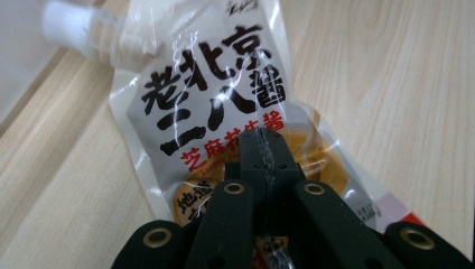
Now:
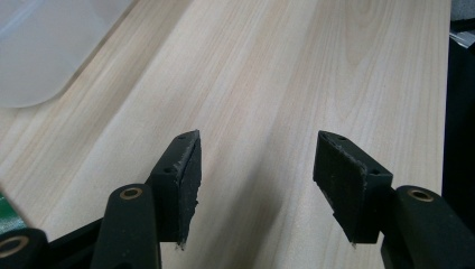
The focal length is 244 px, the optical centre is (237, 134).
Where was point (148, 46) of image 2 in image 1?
[93, 89]
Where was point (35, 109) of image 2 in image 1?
out of view
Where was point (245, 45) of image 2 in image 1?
hidden
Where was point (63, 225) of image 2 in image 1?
out of view
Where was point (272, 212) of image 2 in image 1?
out of view
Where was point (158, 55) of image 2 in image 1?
[106, 100]
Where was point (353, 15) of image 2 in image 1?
[357, 29]
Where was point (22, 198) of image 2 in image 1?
out of view
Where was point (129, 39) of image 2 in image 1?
[70, 81]
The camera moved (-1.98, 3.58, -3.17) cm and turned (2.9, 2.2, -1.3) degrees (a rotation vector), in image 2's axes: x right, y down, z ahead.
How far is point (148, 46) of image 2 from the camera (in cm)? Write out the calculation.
In image 1: (93, 89)
Lens distortion: small
With the camera's turn undone = (93, 89) rotated by (-2.9, -2.2, 1.3) degrees = (82, 97)
Disparity in x = 82 - 148 = -66 px
Pixels from centre = 82 - 237 = -155 px
Depth = (focal length * move right - pixels from centre * move ahead) / disparity = (244 * (-1.98) - (-155) * (-3.17)) / (-66) = (-483.12 - 491.35) / (-66) = -974.47 / (-66) = 14.8 cm
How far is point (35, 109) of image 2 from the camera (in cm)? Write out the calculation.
In image 1: out of view, so can't triangulate
Depth by eye: about 12.5 cm
